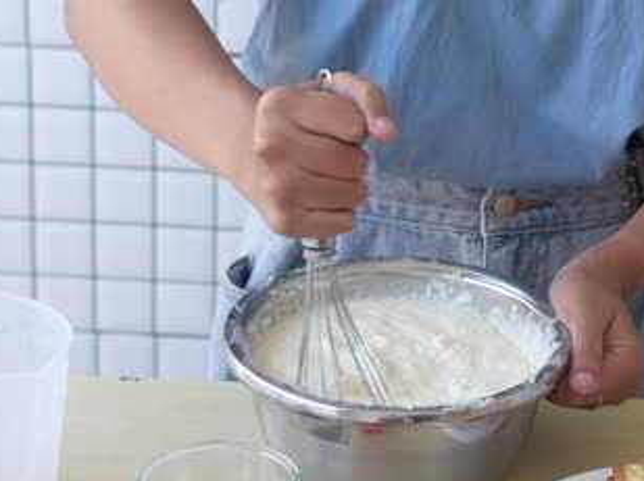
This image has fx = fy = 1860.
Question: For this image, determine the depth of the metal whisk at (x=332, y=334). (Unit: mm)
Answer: The distance from the camera to the metal whisk at (x=332, y=334) is 1358 mm.

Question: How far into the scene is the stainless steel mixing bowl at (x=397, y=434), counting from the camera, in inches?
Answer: The depth of the stainless steel mixing bowl at (x=397, y=434) is 47.6 in.

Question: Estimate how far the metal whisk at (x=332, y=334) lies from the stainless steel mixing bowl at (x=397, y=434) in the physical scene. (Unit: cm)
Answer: The stainless steel mixing bowl at (x=397, y=434) and the metal whisk at (x=332, y=334) are 16.7 cm apart.

